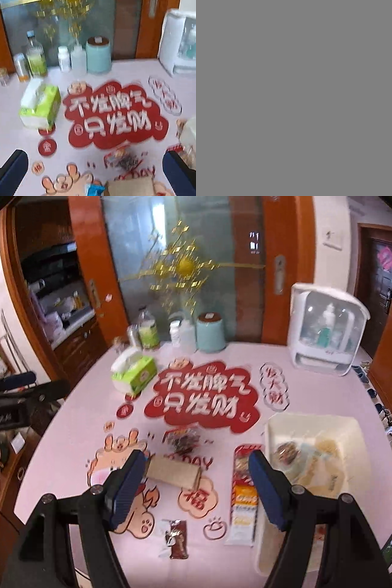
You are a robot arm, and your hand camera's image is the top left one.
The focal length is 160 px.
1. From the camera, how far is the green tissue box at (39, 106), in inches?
17.6in
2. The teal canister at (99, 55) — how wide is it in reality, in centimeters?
9.9cm
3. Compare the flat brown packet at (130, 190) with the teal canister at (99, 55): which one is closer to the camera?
the flat brown packet
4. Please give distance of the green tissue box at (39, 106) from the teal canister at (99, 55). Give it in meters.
0.309m
